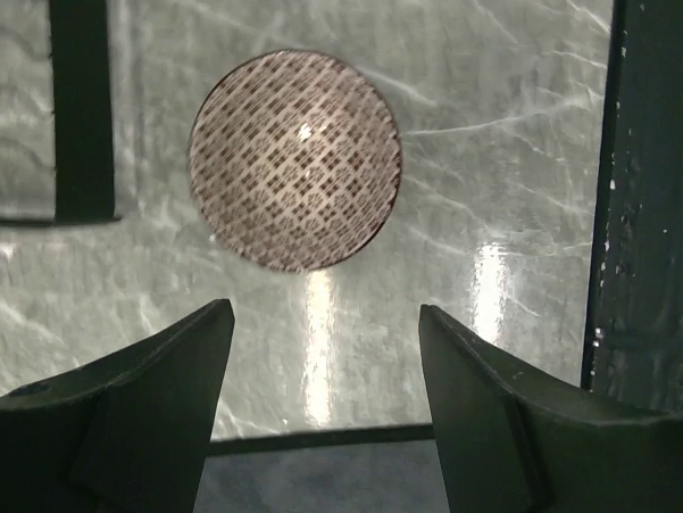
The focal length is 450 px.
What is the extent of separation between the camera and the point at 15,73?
0.310 metres

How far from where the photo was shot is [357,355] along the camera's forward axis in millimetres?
311

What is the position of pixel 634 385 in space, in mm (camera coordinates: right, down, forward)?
(195, 85, 291)

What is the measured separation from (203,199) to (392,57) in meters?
0.149

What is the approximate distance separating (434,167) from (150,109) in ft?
0.646

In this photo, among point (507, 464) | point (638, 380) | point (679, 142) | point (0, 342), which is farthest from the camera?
point (0, 342)

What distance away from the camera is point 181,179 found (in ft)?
1.013

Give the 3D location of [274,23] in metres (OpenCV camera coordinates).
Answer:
(-0.044, -0.151, 0.289)

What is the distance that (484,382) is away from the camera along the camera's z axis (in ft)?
0.275

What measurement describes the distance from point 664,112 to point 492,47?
0.112 m

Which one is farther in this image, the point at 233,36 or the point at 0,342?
the point at 0,342

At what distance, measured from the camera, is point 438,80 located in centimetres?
28.2

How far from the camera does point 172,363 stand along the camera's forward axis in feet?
0.326

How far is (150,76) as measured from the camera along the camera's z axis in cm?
30.2

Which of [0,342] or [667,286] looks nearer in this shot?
[667,286]

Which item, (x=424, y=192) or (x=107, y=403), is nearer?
(x=107, y=403)

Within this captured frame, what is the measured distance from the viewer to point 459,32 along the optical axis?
0.277 meters

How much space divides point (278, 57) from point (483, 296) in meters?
0.194

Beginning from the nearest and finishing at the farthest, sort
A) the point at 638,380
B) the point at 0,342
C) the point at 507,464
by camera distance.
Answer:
the point at 507,464 → the point at 638,380 → the point at 0,342

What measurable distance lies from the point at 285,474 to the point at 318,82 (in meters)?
0.269

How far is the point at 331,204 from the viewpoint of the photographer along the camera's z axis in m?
0.244

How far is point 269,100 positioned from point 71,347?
24.5 cm

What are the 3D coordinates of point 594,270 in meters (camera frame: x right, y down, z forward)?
(0.165, 0.009, 0.287)
